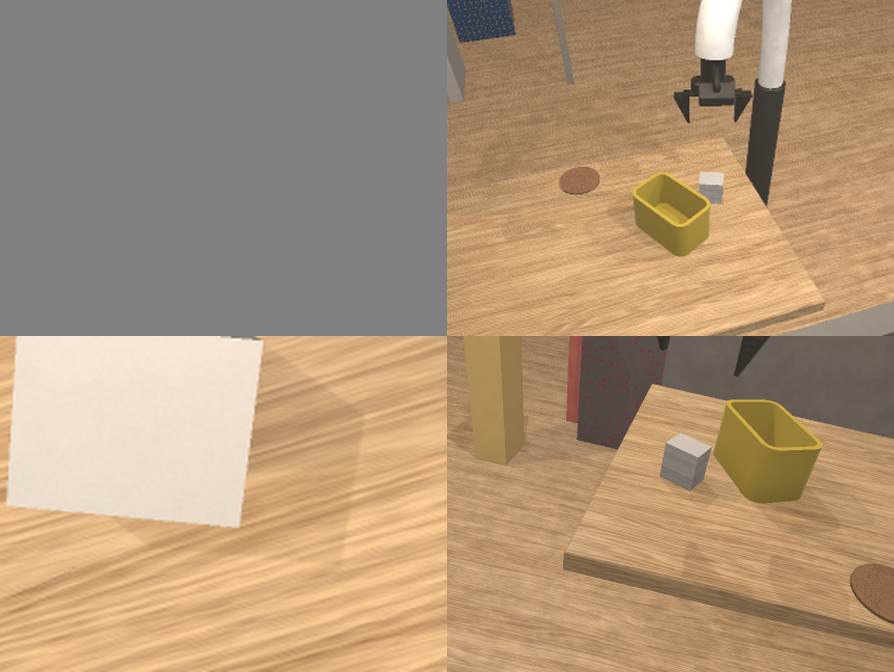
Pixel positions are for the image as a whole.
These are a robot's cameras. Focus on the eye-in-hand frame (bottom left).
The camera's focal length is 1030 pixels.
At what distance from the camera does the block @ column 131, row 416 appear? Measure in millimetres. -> 222 millimeters
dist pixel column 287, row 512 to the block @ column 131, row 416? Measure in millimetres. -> 78 millimeters
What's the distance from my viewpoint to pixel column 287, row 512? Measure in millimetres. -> 287 millimeters
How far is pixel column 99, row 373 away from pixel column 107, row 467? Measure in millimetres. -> 20 millimeters
